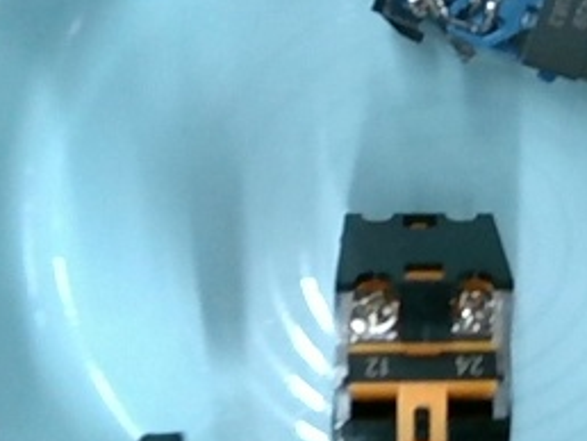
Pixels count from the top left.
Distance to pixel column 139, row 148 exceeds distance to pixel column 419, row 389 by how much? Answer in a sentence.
The extra depth of pixel column 139, row 148 over pixel column 419, row 389 is 2.5 cm.

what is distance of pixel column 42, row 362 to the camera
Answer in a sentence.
Relative to the camera, pixel column 42, row 362 sits at a depth of 18.6 cm.

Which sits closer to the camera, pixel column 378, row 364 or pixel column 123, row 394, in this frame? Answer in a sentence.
In the comparison between pixel column 378, row 364 and pixel column 123, row 394, the closer to the camera is pixel column 378, row 364.

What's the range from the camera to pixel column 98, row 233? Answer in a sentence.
Pixel column 98, row 233 is at a depth of 18.0 cm.

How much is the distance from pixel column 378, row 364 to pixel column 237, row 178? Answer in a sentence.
The actual distance between pixel column 378, row 364 and pixel column 237, row 178 is close to 4.8 cm.

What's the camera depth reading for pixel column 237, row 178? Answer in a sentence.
Pixel column 237, row 178 appears at a camera distance of 17.5 cm.

